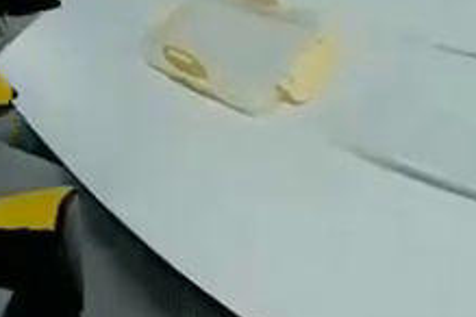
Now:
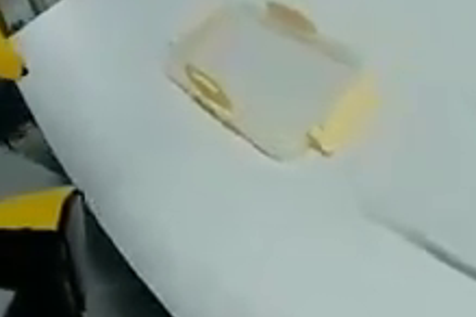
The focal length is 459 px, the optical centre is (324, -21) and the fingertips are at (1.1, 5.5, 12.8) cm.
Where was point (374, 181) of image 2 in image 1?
[346, 121]
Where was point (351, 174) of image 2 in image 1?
[323, 119]
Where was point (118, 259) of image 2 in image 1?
[116, 225]
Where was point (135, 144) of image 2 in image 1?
[121, 123]
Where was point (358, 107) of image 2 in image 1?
[326, 61]
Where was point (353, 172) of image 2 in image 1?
[325, 117]
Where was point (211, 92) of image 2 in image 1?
[187, 65]
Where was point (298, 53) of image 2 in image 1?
[264, 24]
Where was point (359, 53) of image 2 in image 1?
[322, 15]
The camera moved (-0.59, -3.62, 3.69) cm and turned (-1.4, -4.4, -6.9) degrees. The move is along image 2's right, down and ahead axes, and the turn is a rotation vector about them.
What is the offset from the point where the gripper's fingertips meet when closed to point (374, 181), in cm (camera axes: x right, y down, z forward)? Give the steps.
Same point in image 1: (346, 121)
Lens distortion: too large to triangulate
Estimated depth ~ 27.1 cm
Right of the camera ~ 3.2 cm
Down from the camera ~ 12.8 cm
From the fingertips = (right, down, depth) - fingertips = (3.2, 12.8, 27.1) - (1.1, 5.5, 12.8) = (2.1, 7.3, 14.3) cm
Between the fingers? no
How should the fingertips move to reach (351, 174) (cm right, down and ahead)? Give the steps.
Same point in image 1: (323, 119)
Lens distortion: too large to triangulate
Estimated depth ~ 28.0 cm
Right of the camera ~ 1.8 cm
Down from the camera ~ 12.7 cm
From the fingertips = (right, down, depth) - fingertips = (1.8, 12.7, 28.0) - (1.1, 5.5, 12.8) = (0.7, 7.2, 15.2) cm
Between the fingers? no
